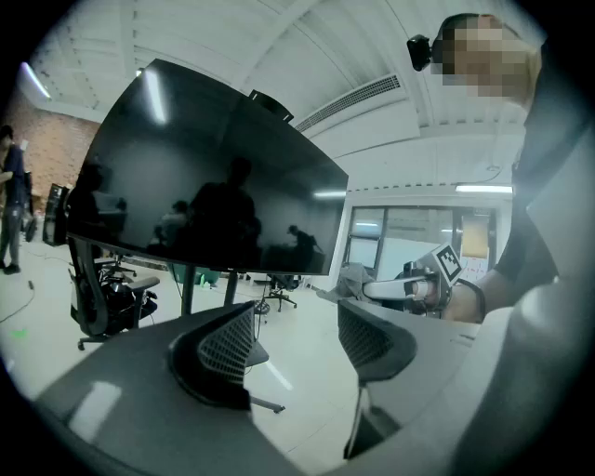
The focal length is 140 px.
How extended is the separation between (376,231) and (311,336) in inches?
112.91

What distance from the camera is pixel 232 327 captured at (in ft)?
0.209

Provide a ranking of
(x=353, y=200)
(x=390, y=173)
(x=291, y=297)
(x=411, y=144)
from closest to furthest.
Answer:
(x=411, y=144) → (x=390, y=173) → (x=291, y=297) → (x=353, y=200)

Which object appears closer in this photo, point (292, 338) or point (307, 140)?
point (307, 140)

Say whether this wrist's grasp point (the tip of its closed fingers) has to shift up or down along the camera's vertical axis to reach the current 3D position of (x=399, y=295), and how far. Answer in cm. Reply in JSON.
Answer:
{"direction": "down", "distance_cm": 3.7}

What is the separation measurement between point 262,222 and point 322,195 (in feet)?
1.264

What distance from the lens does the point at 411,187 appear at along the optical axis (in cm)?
254.4

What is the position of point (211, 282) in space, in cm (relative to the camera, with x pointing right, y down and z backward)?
(-167.5, 89.5, -239.3)

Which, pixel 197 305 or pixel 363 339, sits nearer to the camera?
pixel 363 339

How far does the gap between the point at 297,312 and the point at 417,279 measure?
2.461m

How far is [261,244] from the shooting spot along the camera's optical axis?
0.567 m

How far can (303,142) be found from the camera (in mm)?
638

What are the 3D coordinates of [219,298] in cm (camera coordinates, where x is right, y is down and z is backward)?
(-128.9, 103.7, -202.5)

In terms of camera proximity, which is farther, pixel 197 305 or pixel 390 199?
pixel 390 199

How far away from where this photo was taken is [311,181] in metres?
0.704

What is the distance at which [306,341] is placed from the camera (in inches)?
59.09

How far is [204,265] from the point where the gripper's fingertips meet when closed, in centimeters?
46.7

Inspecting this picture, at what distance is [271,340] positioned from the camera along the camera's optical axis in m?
1.389

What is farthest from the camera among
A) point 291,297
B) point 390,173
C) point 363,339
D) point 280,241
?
point 291,297

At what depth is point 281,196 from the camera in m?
0.599

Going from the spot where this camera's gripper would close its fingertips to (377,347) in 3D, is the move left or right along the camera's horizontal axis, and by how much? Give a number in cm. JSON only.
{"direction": "right", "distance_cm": 2.9}

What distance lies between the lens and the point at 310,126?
63.27 inches

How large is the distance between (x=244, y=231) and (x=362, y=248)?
11.578ft

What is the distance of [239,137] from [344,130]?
1703 millimetres

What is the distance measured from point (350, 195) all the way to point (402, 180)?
1436mm

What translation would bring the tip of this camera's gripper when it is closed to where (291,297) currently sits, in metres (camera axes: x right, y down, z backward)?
(-0.163, 1.296, -2.839)

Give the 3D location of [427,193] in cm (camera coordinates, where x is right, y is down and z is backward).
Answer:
(274.1, -89.8, -231.8)
